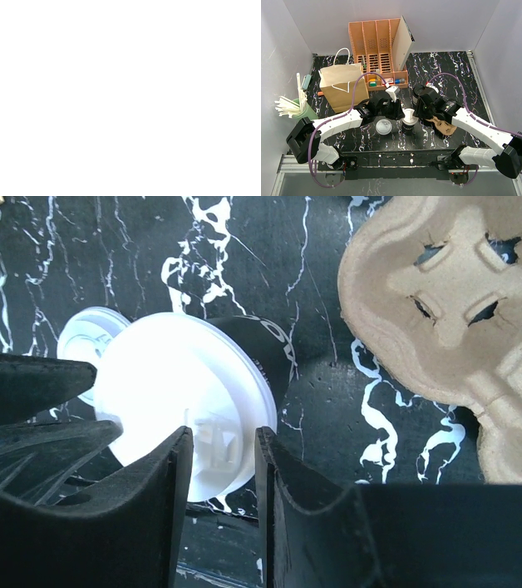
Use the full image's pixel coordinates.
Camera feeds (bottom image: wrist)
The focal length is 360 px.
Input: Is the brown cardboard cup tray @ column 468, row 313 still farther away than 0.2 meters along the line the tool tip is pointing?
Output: no
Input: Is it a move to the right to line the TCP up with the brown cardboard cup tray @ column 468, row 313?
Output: yes
